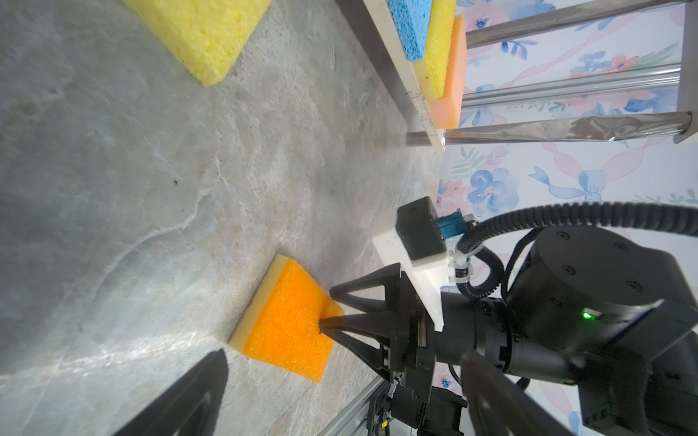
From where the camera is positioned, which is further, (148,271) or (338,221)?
(338,221)

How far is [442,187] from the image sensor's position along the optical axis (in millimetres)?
821

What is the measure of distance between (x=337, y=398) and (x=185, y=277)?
0.895ft

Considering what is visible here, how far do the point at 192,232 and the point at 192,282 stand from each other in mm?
28

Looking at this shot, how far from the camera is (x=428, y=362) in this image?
184mm

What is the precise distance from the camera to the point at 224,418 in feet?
0.578

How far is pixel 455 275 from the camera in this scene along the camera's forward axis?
181mm

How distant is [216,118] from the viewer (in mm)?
149

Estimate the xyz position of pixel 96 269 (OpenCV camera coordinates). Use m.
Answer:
(-0.112, 0.019, 0.110)

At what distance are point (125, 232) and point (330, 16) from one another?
0.775 feet

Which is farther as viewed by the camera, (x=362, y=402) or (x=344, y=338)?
(x=362, y=402)

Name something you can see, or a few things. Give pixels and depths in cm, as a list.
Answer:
- orange sponge [287, 324]: 19.4 cm
- yellow sponge [204, 33]: 12.3 cm

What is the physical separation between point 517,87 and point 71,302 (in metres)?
0.973

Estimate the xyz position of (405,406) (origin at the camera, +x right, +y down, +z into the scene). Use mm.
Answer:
(116, 318, 456)

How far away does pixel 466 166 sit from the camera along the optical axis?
0.793 metres

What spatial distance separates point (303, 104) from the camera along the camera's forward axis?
0.212m

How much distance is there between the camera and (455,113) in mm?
313

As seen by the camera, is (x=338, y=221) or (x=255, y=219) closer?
(x=255, y=219)
